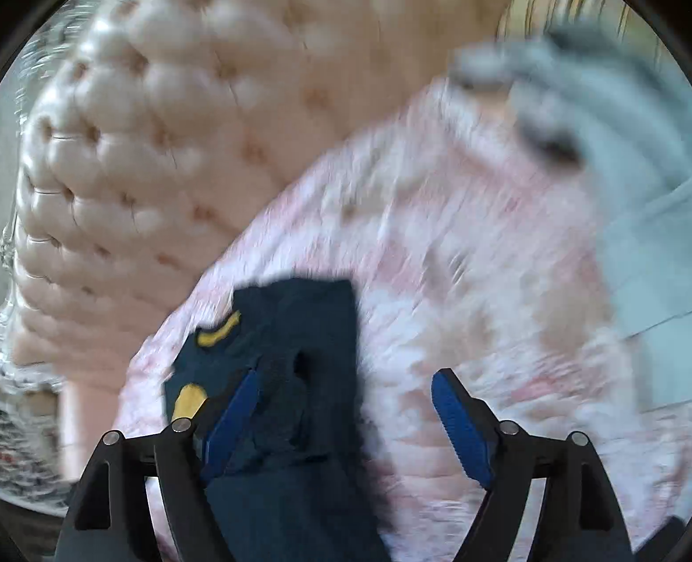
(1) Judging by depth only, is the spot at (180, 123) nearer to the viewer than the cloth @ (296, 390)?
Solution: no
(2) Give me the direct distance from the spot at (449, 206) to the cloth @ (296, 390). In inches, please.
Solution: About 7.7 in apart.
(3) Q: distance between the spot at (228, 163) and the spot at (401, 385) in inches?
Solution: roughly 16.1 in
